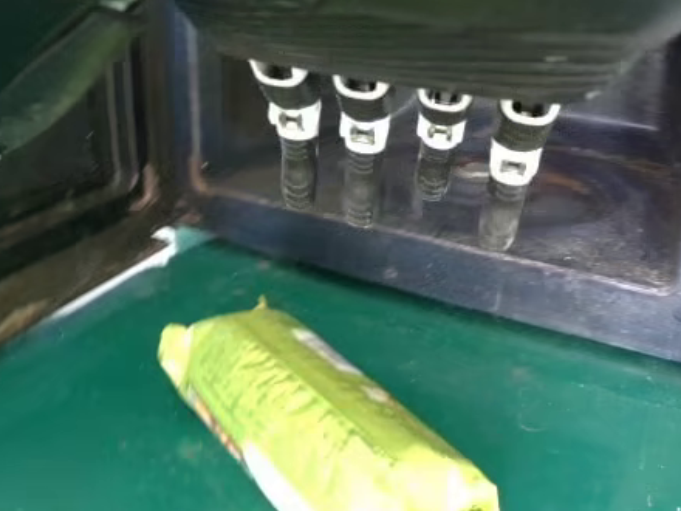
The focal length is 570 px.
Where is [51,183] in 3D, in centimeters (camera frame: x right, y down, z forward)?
(-16.4, -3.7, 29.7)

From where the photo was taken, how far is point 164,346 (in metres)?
0.231

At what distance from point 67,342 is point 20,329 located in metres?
0.027

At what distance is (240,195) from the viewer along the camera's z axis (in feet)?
1.194

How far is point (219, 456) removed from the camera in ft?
0.703

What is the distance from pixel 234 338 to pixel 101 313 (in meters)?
0.139

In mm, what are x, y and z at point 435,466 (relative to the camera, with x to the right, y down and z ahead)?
(26, 60, 153)

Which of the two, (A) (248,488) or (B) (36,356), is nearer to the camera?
(A) (248,488)

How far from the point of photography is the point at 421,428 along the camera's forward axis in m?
0.173

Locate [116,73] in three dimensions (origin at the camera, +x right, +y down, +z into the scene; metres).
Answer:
(-0.138, -0.108, 0.320)

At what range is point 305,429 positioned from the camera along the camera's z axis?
16.9 cm

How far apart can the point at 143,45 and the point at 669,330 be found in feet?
1.104

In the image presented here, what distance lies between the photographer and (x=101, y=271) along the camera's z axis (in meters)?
0.320

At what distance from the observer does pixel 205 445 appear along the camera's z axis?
0.721 ft

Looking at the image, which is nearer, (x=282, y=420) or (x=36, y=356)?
(x=282, y=420)

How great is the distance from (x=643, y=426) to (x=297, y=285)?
20.8 cm

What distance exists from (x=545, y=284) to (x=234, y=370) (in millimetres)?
157

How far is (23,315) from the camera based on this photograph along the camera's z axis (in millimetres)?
267

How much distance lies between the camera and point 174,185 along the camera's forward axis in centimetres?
37.5

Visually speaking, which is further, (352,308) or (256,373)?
(352,308)

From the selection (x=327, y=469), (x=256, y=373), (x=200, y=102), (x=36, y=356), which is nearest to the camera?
(x=327, y=469)

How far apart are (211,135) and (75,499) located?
0.254 meters

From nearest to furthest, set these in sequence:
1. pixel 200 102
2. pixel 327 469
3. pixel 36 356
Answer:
pixel 327 469
pixel 36 356
pixel 200 102
